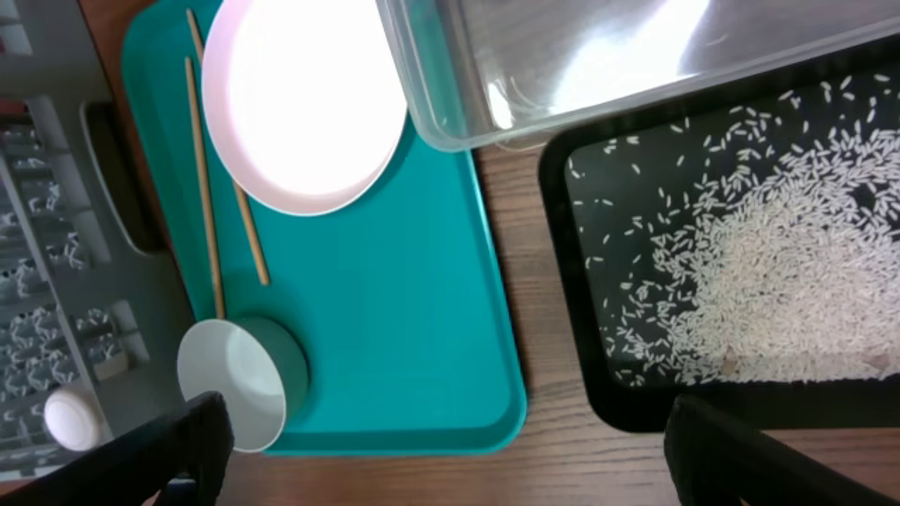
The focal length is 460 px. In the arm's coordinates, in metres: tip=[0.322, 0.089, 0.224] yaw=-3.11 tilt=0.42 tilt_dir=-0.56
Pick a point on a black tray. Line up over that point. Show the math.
Black tray: at (836, 402)
Going straight down, the gripper lands at: (564, 240)
Offset right in the picture ≈ 0.157 m
Offset up in the picture ≈ -0.081 m
Picture right, in the arm's axes = (cos(yaw), sin(yaw)) = (cos(-3.11), sin(-3.11)) = (-1.000, -0.032)
Picture up, in the arm's axes = (-sin(yaw), cos(yaw)) = (0.032, -1.000)
Move = offset right × picture right + offset up × picture up = 0.157 × (-1.000, -0.032) + (-0.081) × (0.032, -1.000) = (-0.160, 0.076) m
New position = tip + move = (0.322, 0.089) + (-0.160, 0.076) = (0.162, 0.165) m
Length of the move = √((-0.160)² + 0.076²) = 0.177 m
Already lined up (within 0.02 m)? 0.177 ≥ 0.02, so no
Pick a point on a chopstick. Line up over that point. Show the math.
Chopstick: at (248, 224)
Going straight down, the gripper lands at: (564, 240)
Offset right in the picture ≈ -0.270 m
Offset up in the picture ≈ -0.002 m
Picture right, in the arm's axes = (cos(yaw), sin(yaw)) = (cos(-3.11), sin(-3.11)) = (-1.000, -0.032)
Picture up, in the arm's axes = (-sin(yaw), cos(yaw)) = (0.032, -1.000)
Move = offset right × picture right + offset up × picture up = -0.270 × (-1.000, -0.032) + (-0.002) × (0.032, -1.000) = (0.270, 0.011) m
New position = tip + move = (0.322, 0.089) + (0.270, 0.011) = (0.592, 0.100) m
Length of the move = √(0.270² + 0.011²) = 0.270 m
Already lined up (within 0.02 m)? 0.270 ≥ 0.02, so no
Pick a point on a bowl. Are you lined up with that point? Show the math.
Bowl: at (242, 360)
Going straight down, the gripper lands at: (564, 240)
Offset right in the picture ≈ -0.293 m
Offset up in the picture ≈ -0.136 m
Picture right, in the arm's axes = (cos(yaw), sin(yaw)) = (cos(-3.11), sin(-3.11)) = (-1.000, -0.032)
Picture up, in the arm's axes = (-sin(yaw), cos(yaw)) = (0.032, -1.000)
Move = offset right × picture right + offset up × picture up = -0.293 × (-1.000, -0.032) + (-0.136) × (0.032, -1.000) = (0.289, 0.145) m
New position = tip + move = (0.322, 0.089) + (0.289, 0.145) = (0.611, 0.234) m
Length of the move = √(0.289² + 0.145²) = 0.323 m
Lined up (within 0.02 m)? 0.323 ≥ 0.02, so no
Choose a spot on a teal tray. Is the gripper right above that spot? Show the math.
Teal tray: at (386, 297)
Going straight down, the gripper lands at: (564, 240)
Offset right in the picture ≈ -0.137 m
Offset up in the picture ≈ -0.056 m
Picture right, in the arm's axes = (cos(yaw), sin(yaw)) = (cos(-3.11), sin(-3.11)) = (-1.000, -0.032)
Picture up, in the arm's axes = (-sin(yaw), cos(yaw)) = (0.032, -1.000)
Move = offset right × picture right + offset up × picture up = -0.137 × (-1.000, -0.032) + (-0.056) × (0.032, -1.000) = (0.135, 0.060) m
New position = tip + move = (0.322, 0.089) + (0.135, 0.060) = (0.457, 0.149) m
Length of the move = √(0.135² + 0.060²) = 0.148 m
Lined up (within 0.02 m)? 0.148 ≥ 0.02, so no
